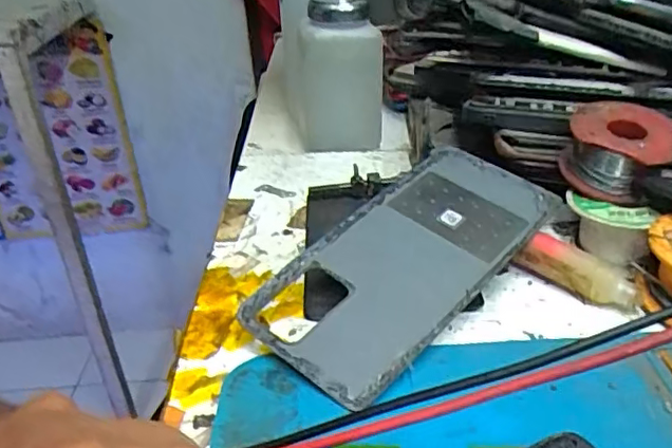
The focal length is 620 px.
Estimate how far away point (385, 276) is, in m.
0.277
